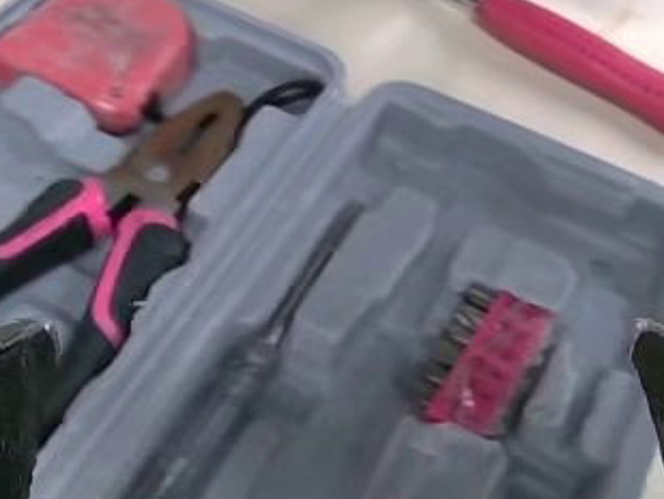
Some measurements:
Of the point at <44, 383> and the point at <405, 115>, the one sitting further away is the point at <405, 115>.
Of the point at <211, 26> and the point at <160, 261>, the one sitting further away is the point at <211, 26>.
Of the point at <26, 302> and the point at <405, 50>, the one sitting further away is the point at <405, 50>.
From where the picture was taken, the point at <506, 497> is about 21.9 cm away.
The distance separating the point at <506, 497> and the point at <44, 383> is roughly 15.4 cm.
